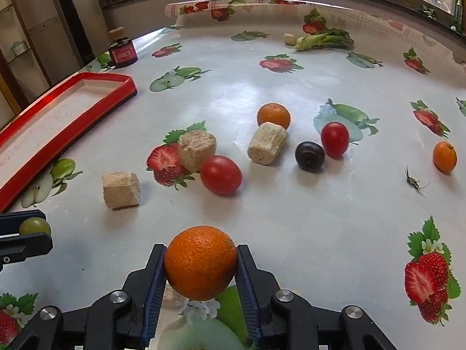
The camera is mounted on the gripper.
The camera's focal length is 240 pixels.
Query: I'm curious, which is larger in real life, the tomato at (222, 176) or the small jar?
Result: the small jar
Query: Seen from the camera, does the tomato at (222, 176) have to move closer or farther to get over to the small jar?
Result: farther
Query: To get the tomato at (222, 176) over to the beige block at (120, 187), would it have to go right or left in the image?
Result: left
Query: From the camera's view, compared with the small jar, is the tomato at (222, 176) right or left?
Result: right
